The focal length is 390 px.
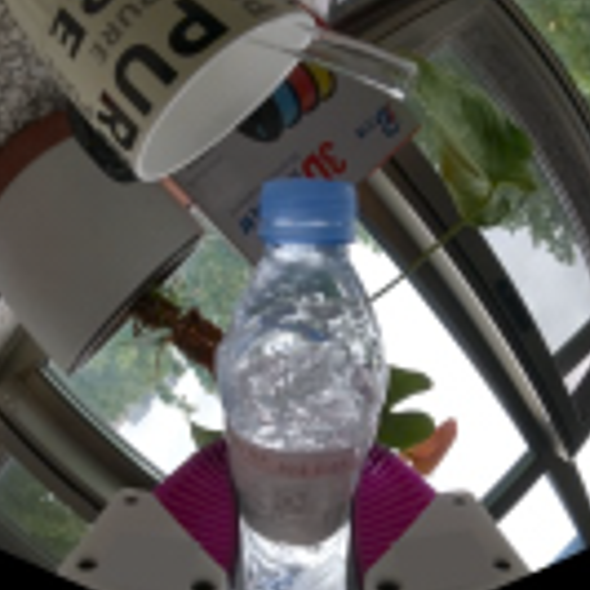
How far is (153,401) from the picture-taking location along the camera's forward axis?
0.670 m

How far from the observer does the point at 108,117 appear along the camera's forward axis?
102 mm

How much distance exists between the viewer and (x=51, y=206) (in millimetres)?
210

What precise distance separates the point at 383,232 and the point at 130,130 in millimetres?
608

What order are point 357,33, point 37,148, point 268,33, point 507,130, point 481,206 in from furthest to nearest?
point 357,33 > point 481,206 > point 507,130 > point 37,148 > point 268,33

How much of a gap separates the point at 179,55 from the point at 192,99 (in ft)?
0.064

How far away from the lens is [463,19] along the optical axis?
22.78 inches

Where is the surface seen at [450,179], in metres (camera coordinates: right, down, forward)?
(0.164, -0.121, 0.374)

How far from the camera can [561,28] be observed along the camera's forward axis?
58.9 cm

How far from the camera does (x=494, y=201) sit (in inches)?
14.06

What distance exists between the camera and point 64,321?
0.217 m

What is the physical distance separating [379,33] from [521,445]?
1.012 m

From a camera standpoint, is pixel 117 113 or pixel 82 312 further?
pixel 82 312

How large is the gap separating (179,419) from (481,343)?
621 mm

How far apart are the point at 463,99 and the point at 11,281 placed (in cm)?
38.2

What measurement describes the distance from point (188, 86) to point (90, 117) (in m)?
0.046

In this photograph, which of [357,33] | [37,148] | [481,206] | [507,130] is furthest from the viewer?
[357,33]

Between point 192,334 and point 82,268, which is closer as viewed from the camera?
point 82,268

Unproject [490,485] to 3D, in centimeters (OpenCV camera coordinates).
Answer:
(51.8, 51.0, 84.3)

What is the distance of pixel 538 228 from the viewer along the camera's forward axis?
74.0 centimetres

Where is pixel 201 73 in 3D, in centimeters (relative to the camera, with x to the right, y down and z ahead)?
(-2.5, -5.9, 9.0)

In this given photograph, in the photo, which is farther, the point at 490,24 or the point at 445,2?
the point at 490,24

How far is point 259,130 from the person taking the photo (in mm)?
300
